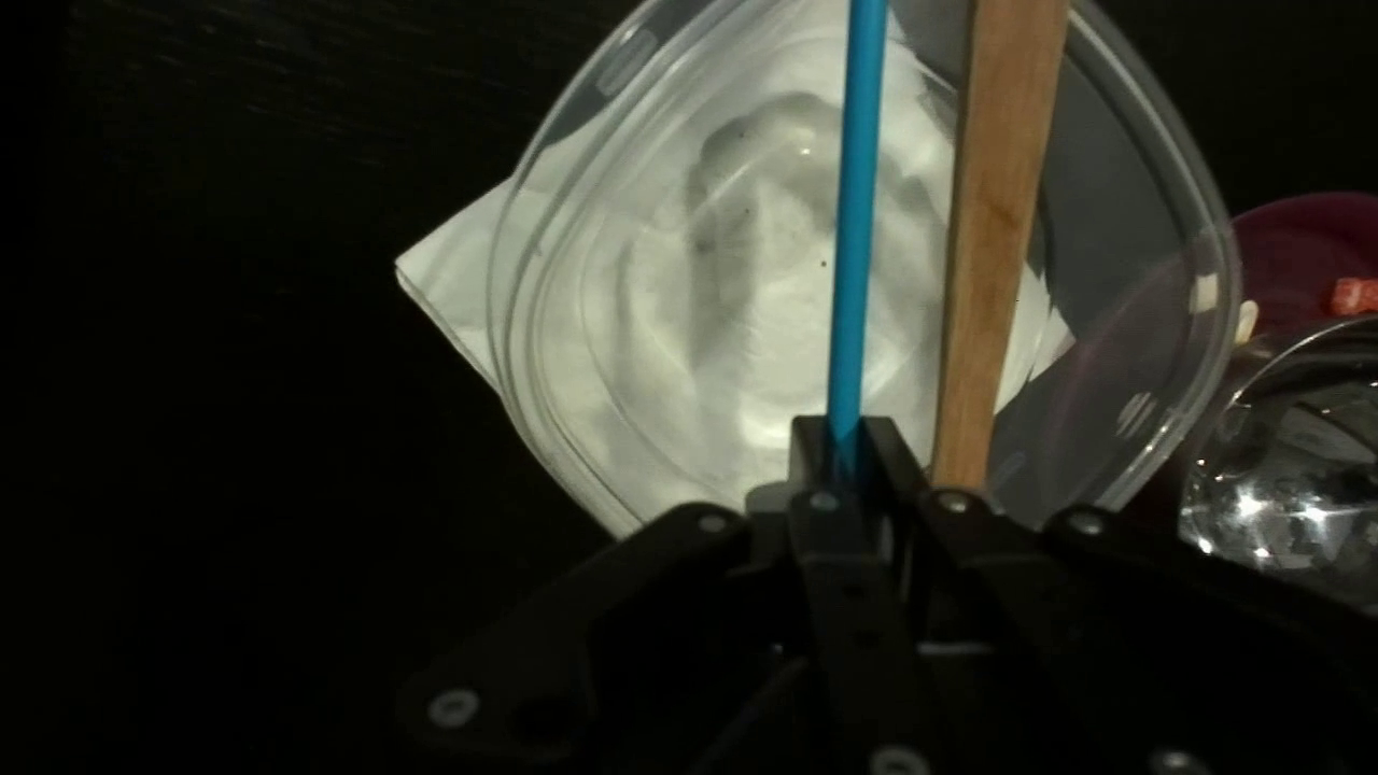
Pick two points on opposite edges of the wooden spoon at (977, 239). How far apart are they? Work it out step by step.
True size ≈ 1.7 cm
Edges: (949, 237), (1027, 245)
Apparent size = sqrt((1027 - 949)^2 + (245 - 237)^2) = 78 px
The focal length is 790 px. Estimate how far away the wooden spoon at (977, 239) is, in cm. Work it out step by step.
Depth = focal length * true size / apparent size = 790 * 1.7 / 78 = 17.2 cm
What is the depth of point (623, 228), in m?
0.250
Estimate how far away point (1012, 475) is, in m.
0.231
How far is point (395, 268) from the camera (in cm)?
24.5
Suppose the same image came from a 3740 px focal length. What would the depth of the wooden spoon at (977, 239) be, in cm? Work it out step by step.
Depth = focal length * true size / apparent size = 3740 * 1.7 / 78 = 81.5 cm
